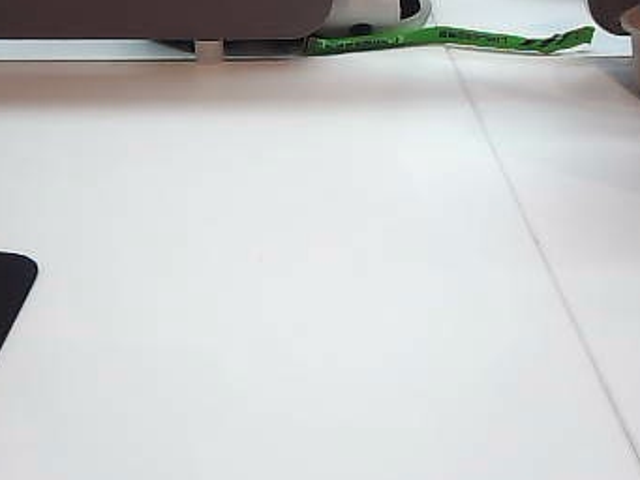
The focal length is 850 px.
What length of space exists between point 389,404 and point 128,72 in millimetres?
427

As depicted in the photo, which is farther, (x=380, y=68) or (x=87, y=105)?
(x=380, y=68)

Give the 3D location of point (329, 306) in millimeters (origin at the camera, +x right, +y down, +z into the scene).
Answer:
(4, 31, 398)

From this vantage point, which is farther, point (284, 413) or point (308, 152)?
point (308, 152)

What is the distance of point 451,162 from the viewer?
0.53 metres

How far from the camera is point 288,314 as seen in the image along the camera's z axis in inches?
15.46

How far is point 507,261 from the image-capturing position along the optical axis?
1.423ft

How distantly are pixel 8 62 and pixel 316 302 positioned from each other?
1.386 ft

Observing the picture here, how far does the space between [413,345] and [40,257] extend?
0.645ft

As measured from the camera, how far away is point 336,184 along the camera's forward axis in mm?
505

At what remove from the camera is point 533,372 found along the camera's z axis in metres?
0.36

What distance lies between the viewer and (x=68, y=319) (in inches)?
15.19

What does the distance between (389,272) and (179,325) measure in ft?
0.36

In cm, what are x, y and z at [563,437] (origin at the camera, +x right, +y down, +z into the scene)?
(9.1, 7.4, 32.6)

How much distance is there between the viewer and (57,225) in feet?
1.51

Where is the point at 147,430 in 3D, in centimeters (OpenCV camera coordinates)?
(-6.6, 7.3, 32.5)

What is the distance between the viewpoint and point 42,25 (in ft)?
2.22

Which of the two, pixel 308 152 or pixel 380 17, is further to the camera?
pixel 380 17

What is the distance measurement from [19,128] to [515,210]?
13.10 inches

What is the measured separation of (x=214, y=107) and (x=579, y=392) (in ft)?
1.16

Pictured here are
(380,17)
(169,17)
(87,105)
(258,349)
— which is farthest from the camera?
(380,17)

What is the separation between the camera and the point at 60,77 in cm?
65.9

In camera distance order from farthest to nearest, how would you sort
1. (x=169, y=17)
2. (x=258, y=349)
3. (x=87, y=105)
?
(x=169, y=17) > (x=87, y=105) > (x=258, y=349)
